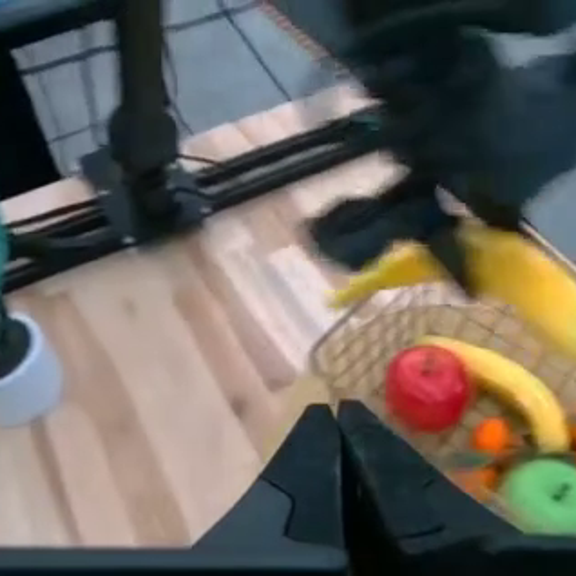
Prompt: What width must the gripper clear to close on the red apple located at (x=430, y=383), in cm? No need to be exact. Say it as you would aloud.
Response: eight centimetres

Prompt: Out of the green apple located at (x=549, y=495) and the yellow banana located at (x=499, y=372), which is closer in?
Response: the green apple

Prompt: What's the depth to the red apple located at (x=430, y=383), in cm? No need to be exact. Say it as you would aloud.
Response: fifty-four centimetres

